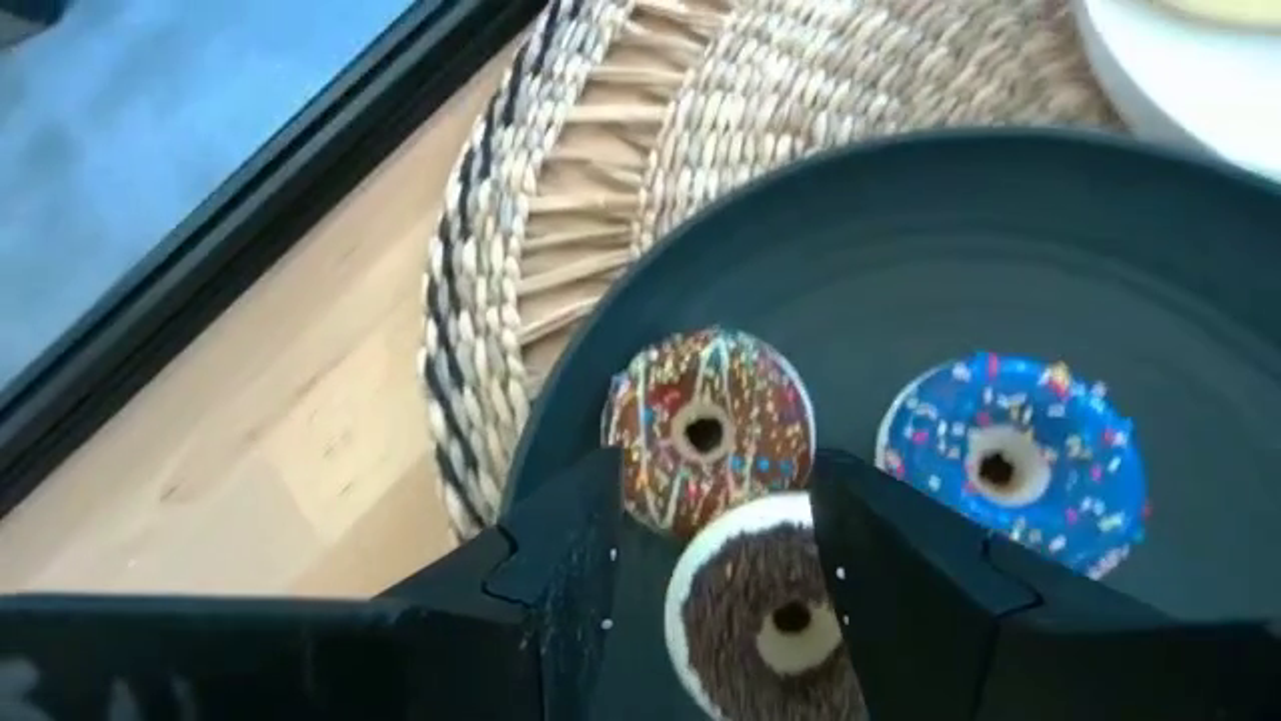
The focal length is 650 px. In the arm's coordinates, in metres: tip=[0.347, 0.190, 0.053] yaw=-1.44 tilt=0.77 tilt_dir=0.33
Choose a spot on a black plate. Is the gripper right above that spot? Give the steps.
Black plate: pixel (1201, 261)
Going straight down, the gripper lands at: (722, 513)
Error right in the picture ≈ 0.105 m
Error up in the picture ≈ 0.050 m
Picture right, in the arm's axes = (cos(yaw), sin(yaw)) = (cos(-1.44), sin(-1.44)) = (0.130, -0.991)
Picture up, in the arm's axes = (-sin(yaw), cos(yaw)) = (0.991, 0.130)
Move = error right · picture right + error up · picture up = 0.105 · (0.130, -0.991) + 0.050 · (0.991, 0.130) = (0.063, -0.098) m
Target = tip + move = (0.347, 0.190) + (0.063, -0.098) = (0.410, 0.092) m
Length of the move = √(0.063² + (-0.098)²) = 0.117 m
Lined up (within 0.02 m)? 0.117 ≥ 0.02, so no
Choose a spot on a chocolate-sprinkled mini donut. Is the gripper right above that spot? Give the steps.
Chocolate-sprinkled mini donut: pixel (705, 425)
Going straight down, the gripper lands at: (722, 513)
Error right in the picture ≈ -0.002 m
Error up in the picture ≈ 0.019 m
Picture right, in the arm's axes = (cos(yaw), sin(yaw)) = (cos(-1.44), sin(-1.44)) = (0.130, -0.991)
Picture up, in the arm's axes = (-sin(yaw), cos(yaw)) = (0.991, 0.130)
Move = error right · picture right + error up · picture up = -0.002 · (0.130, -0.991) + 0.019 · (0.991, 0.130) = (0.019, 0.004) m
Target = tip + move = (0.347, 0.190) + (0.019, 0.004) = (0.366, 0.194) m
Length of the move = √(0.019² + 0.004²) = 0.019 m
Lined up (within 0.02 m)? 0.019 < 0.02, so yes
